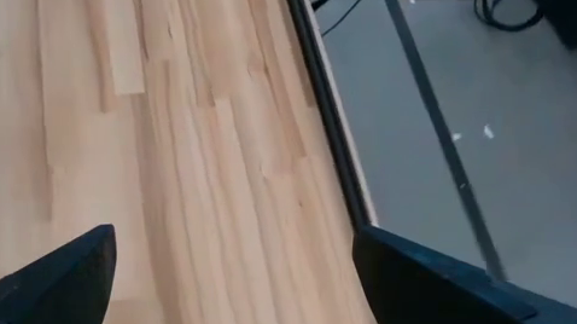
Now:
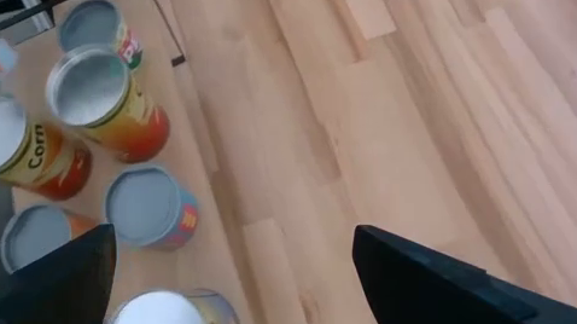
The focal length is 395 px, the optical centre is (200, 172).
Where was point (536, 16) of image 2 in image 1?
[250, 114]
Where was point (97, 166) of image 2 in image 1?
out of view
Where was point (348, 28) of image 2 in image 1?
[103, 79]
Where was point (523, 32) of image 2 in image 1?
[238, 124]
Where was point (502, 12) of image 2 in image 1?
[229, 104]
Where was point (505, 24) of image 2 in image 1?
[227, 114]
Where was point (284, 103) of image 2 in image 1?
[19, 135]
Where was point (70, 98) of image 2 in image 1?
out of view
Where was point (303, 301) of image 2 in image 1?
out of view
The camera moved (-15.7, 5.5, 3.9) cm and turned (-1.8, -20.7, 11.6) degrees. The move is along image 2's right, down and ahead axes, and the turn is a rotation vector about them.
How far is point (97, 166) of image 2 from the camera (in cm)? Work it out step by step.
Same point in image 1: out of view, so can't triangulate
Estimated depth ≈ 38.7 cm
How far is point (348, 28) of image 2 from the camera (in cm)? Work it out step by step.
Same point in image 1: (103, 79)
Lens distortion: small
Corrected for the turn = (103, 79) rotated by (1.8, 20.7, -11.6) degrees = (229, 75)
Shift in x = 229 − 348 = -119 px
Pixels from centre = 229 − 200 = 29 px
Depth = (focal length × move right − pixels from centre × move ahead) / shift = (395 × (-15.7) − 29 × 3.9) / (-119) = (-6201.5 − 113.1) / (-119) = -6314.6 / (-119) = 53.1 cm
